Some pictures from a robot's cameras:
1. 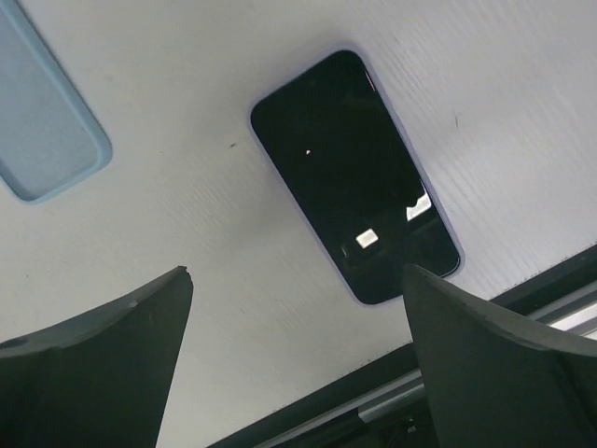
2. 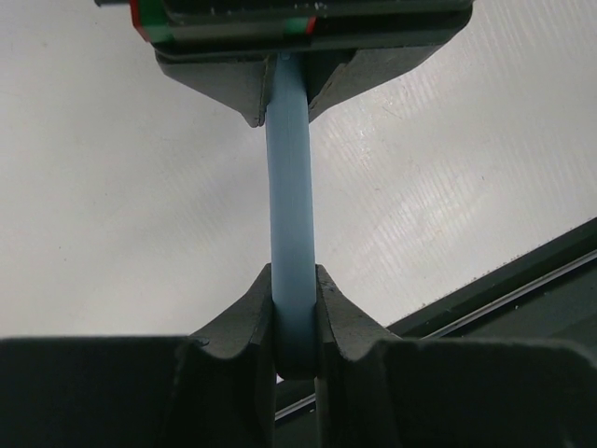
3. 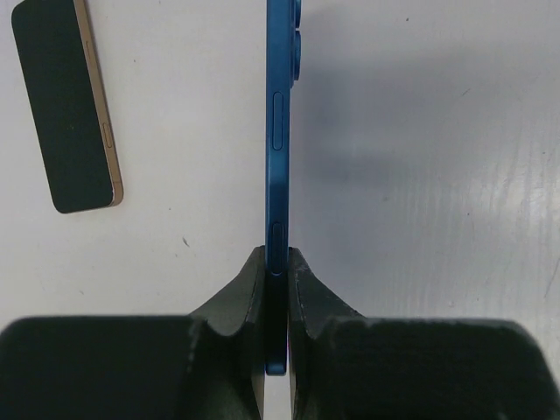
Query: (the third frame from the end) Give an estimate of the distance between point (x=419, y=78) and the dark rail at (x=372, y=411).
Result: Around 24.2 cm, point to point.
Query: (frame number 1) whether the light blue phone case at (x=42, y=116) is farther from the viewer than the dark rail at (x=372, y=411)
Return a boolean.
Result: False
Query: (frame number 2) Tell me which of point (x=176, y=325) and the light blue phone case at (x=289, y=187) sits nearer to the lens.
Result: The light blue phone case at (x=289, y=187) is the nearer one.
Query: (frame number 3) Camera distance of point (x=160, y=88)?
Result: The camera is 22.5 cm from point (x=160, y=88).
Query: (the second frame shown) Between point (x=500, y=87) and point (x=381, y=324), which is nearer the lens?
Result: The nearer one is point (x=500, y=87).
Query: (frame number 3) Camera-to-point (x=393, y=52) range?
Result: Point (x=393, y=52) sits about 15.7 cm away.
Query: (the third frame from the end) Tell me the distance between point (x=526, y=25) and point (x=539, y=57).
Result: Close to 1.7 cm.
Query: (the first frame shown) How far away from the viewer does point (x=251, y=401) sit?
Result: 29.7 cm, roughly.
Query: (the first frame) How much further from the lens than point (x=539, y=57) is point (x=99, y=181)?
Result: 5.9 cm farther.
